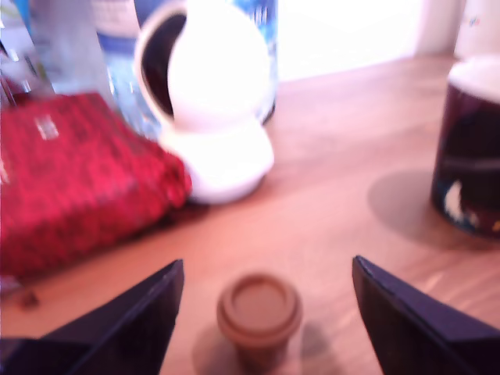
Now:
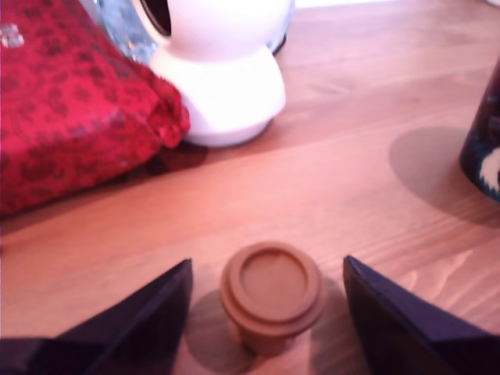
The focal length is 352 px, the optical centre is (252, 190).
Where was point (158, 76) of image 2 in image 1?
[165, 150]
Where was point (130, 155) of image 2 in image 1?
[144, 215]
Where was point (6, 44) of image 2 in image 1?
[45, 138]
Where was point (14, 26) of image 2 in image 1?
[51, 122]
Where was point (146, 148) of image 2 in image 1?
[157, 208]
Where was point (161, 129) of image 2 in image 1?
[168, 192]
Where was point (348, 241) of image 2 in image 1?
[332, 273]
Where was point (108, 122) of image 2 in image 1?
[126, 189]
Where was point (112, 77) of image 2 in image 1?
[128, 154]
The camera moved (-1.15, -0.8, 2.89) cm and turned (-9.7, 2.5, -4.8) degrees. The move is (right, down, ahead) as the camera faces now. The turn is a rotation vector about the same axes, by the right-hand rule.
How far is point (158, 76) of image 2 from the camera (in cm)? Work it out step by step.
Match in image 1: (165, 150)
Lens distortion: small
Without the rotation = (165, 150) rotated by (9.7, -2.5, 4.8) degrees = (151, 79)
Disparity in x = 151 - 158 = -7 px, too small to triangulate
Depth by eye: about 17.4 cm
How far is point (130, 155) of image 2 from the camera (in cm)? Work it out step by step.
Match in image 1: (144, 215)
Lens distortion: small
Without the rotation = (144, 215) rotated by (9.7, -2.5, 4.8) degrees = (127, 145)
Disparity in y = 145 - 155 = -10 px
Pixels from centre = 145 - 190 = -45 px
Depth = (focal length * move down - pixels from centre * move ahead) / disparity = (352 * (-0.8) - (-45) * 2.89) / (-10) = (-281.6 - (-130.05)) / (-10) = -151.55 / (-10) = 15.2 cm
